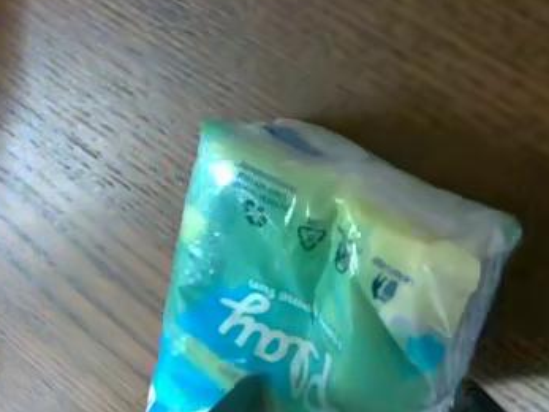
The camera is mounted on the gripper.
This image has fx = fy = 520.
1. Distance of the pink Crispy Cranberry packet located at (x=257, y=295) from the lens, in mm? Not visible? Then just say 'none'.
none
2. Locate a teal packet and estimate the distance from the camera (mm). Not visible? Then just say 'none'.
(x=328, y=297), 79 mm
